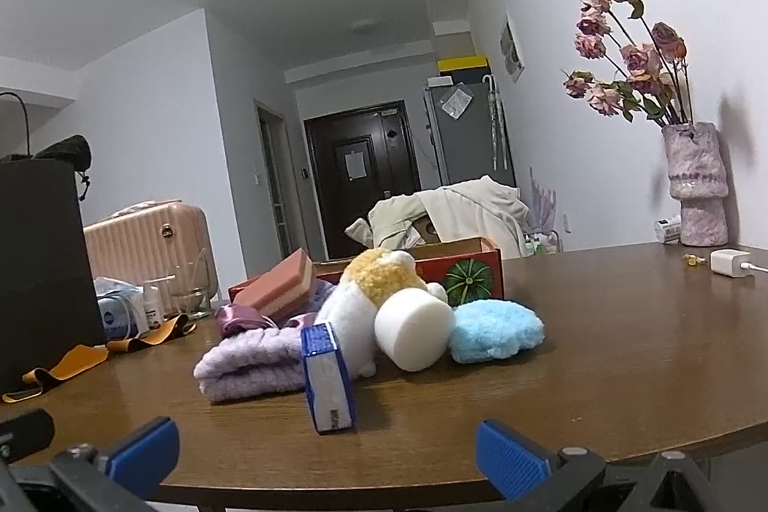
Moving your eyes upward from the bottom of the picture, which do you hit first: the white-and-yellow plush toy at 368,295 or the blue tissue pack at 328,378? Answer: the blue tissue pack
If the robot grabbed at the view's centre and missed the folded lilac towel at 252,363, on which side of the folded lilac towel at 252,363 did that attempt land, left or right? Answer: right
